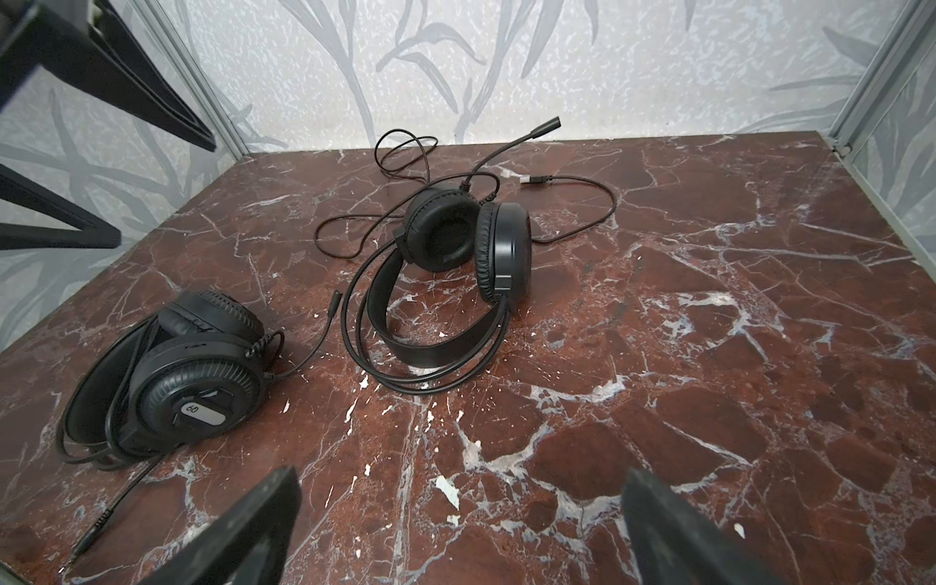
> Exchanging the earcup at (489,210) with the headset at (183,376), does the headset travel toward the image's right or left side?
right
> In a horizontally mirrored copy of this shot, the headset sits on which side of the earcup, left or right?
right
> If the gripper ignored the item closer to the image's bottom edge, which of the headset or the earcup would it pick?
the earcup
